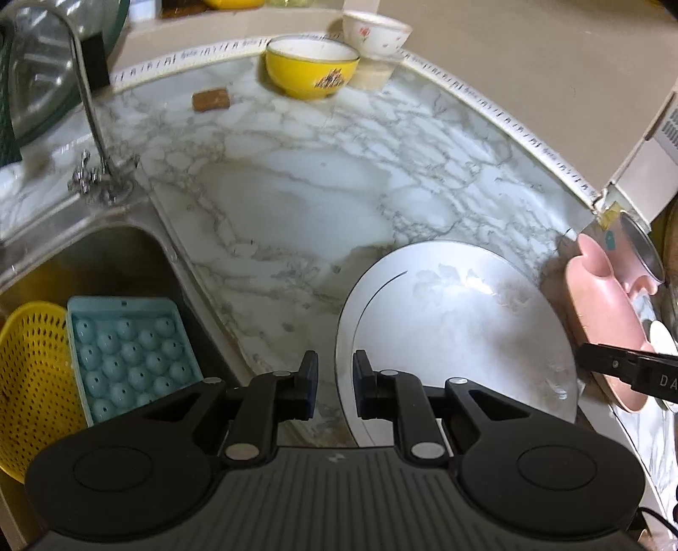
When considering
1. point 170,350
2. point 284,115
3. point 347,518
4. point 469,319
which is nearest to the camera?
point 347,518

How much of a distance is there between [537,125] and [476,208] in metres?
0.185

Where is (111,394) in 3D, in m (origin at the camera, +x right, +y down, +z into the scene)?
(-0.220, 0.108, 0.240)

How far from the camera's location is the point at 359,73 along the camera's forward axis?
423 mm

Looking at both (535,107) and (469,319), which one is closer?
(469,319)

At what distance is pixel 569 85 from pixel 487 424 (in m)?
0.452

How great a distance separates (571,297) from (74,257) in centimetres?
51.5

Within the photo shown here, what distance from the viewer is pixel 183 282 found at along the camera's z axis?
0.243 meters

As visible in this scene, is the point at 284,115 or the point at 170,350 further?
the point at 284,115

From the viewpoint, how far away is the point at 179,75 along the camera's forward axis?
32.1cm

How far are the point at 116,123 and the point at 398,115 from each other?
40.4 centimetres

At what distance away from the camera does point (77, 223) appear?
0.842 feet

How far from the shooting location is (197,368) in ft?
1.071

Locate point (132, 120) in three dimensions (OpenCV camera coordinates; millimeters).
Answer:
(-271, -218, 318)

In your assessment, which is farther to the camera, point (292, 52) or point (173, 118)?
point (292, 52)

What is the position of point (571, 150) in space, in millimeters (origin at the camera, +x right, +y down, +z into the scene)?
(327, -186, 323)

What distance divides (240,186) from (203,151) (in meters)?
0.077

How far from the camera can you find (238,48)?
348mm

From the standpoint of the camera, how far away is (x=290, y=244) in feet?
0.864

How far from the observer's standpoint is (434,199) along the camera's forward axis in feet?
1.091

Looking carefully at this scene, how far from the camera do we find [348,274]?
25.9 centimetres

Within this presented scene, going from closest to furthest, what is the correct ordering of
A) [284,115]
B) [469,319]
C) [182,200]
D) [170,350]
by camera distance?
[469,319]
[182,200]
[170,350]
[284,115]

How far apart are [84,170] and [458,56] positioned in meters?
0.522
